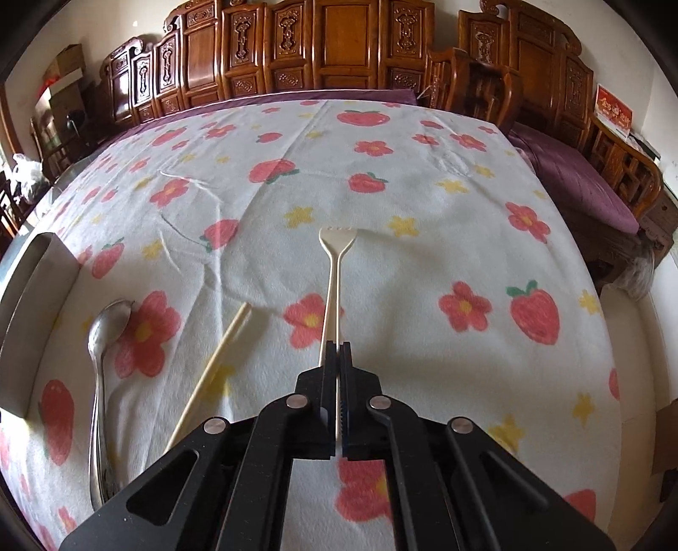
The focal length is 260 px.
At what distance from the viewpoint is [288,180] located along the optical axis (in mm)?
229

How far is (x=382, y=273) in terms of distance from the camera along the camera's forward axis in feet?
0.540

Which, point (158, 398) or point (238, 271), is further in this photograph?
point (238, 271)

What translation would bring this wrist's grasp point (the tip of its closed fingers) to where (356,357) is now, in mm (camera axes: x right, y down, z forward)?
(9, 1, 5)

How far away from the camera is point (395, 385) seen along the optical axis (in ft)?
0.408

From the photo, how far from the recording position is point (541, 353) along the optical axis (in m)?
0.126

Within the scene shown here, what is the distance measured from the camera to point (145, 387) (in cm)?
12.1

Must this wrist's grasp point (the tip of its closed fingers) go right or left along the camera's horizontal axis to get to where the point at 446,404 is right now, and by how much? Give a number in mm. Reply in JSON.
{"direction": "right", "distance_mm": 55}

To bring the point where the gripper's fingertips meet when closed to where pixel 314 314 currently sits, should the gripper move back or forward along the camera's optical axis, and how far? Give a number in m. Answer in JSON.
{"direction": "forward", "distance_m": 0.020}

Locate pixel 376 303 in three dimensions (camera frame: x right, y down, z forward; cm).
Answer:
(2.3, 1.0, 15.2)

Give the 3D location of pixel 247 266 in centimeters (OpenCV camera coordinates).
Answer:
(-6.2, -1.3, 17.1)

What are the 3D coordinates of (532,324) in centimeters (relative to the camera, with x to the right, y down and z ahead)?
(13.0, 2.5, 13.8)

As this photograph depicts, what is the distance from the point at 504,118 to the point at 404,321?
22.24 inches

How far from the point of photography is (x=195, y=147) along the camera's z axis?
309 mm

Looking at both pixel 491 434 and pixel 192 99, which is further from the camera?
pixel 192 99

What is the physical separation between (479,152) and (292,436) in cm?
36.4

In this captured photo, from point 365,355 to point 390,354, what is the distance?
1.3 cm

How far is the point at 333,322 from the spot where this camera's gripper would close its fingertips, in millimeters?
23

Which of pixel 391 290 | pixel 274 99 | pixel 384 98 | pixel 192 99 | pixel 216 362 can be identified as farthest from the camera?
pixel 192 99

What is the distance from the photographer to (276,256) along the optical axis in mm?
175

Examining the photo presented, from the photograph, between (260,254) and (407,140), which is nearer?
(260,254)

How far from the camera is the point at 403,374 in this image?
12.7cm

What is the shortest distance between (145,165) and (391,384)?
0.456 metres

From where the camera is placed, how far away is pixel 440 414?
4.48 inches

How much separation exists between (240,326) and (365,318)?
7.3cm

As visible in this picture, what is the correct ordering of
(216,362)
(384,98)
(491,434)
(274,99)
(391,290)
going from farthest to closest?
(274,99), (384,98), (391,290), (216,362), (491,434)

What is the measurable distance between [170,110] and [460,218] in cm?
153.2
